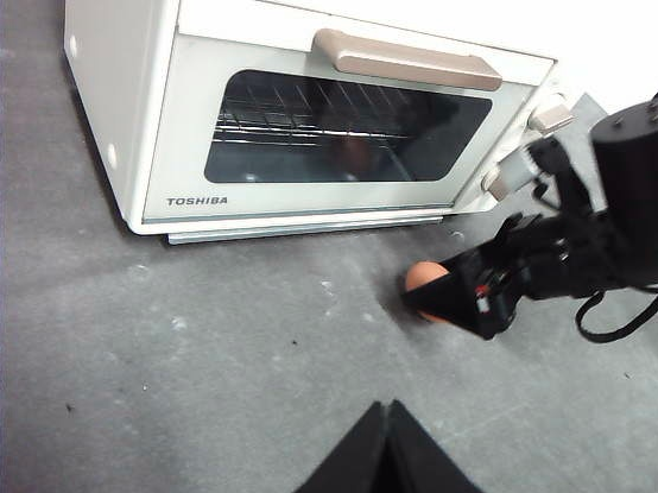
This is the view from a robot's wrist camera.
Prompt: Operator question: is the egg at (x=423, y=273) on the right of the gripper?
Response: Yes.

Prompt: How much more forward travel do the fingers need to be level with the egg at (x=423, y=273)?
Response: 0.334 metres.

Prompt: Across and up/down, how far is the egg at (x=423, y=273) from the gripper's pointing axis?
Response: Right: 0.030 metres; down: 0.082 metres.

